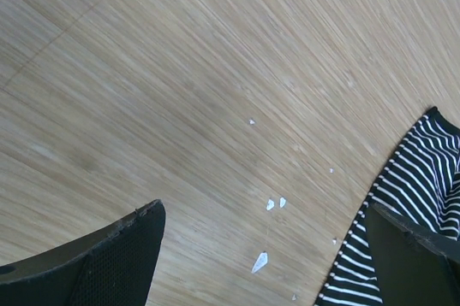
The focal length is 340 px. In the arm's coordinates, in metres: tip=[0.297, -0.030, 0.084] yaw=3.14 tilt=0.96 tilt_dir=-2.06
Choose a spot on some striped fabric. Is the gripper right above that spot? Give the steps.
Striped fabric: at (437, 181)
Spot straight below the gripper: (203, 191)
Gap right in the image: about 0.223 m
Gap up in the image: about -0.004 m
Image right, in the arm's axes = (cos(yaw), sin(yaw)) = (cos(3.14), sin(3.14)) = (-1.000, 0.002)
Image up, in the arm's axes = (-sin(yaw), cos(yaw)) = (-0.002, -1.000)
Move = gap right * image right + gap up * image up = 0.223 * (-1.000, 0.002) + (-0.004) * (-0.002, -1.000) = (-0.223, 0.004) m
Goal = tip + move = (0.297, -0.030) + (-0.223, 0.004) = (0.074, -0.026) m
Distance to move = sqrt((-0.223)^2 + 0.004^2) = 0.223 m
Lined up (within 0.02 m)? 0.223 >= 0.02, so no
